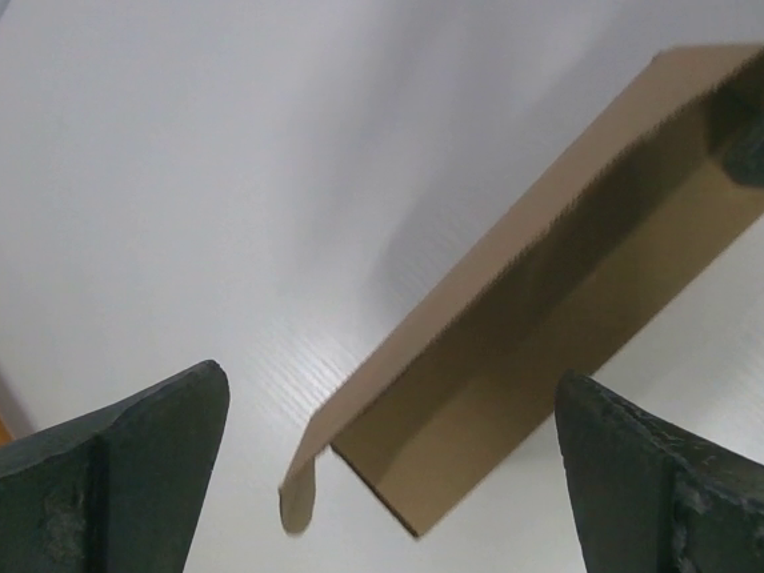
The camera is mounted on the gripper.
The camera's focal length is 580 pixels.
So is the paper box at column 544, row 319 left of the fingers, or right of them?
right
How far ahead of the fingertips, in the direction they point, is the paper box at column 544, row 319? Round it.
0.03 m
